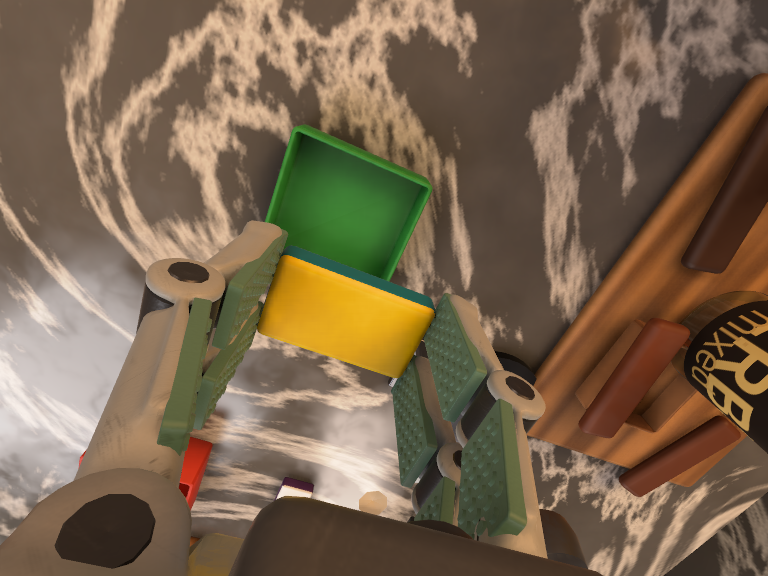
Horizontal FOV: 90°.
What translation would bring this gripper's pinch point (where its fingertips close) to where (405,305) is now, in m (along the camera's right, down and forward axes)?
(0.022, -0.012, 0.006)

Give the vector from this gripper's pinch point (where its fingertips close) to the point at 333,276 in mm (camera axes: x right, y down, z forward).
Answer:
(-3, -23, 0)

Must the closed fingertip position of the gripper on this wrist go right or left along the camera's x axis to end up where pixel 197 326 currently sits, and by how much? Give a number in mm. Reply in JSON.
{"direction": "left", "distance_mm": 21}

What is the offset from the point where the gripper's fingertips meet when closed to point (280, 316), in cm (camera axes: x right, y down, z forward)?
(-2.3, -0.8, 0.6)

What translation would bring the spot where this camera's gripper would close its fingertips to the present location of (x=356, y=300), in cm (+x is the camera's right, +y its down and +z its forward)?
(0.5, -1.4, 0.4)

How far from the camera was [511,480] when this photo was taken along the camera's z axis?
7.2 cm

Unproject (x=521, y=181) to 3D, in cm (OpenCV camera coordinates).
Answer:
(10.4, -8.1, 29.3)

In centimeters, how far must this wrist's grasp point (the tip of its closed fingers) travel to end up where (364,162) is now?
18.5

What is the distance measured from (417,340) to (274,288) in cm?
5.6

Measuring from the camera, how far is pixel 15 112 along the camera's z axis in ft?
0.879

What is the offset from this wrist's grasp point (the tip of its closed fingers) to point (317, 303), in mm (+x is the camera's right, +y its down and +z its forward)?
(-9, -13, 4)

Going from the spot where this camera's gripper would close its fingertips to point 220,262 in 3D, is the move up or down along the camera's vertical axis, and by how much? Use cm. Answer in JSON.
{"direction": "up", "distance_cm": 2.5}

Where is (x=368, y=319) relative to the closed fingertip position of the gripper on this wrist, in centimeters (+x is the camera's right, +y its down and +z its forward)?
(0.9, -0.7, 0.7)

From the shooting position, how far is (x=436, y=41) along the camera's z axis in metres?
0.253

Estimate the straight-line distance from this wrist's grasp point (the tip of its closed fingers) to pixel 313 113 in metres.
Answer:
0.199

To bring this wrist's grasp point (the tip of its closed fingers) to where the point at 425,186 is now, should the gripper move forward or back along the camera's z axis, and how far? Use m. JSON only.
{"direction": "forward", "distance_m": 0.130}

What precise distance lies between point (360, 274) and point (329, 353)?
0.108 feet

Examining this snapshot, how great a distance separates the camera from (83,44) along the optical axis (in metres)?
0.251

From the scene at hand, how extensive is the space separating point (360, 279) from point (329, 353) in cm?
3.2

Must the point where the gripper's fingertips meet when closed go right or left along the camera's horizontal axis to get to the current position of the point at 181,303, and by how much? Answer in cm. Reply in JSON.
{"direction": "left", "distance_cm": 2.6}
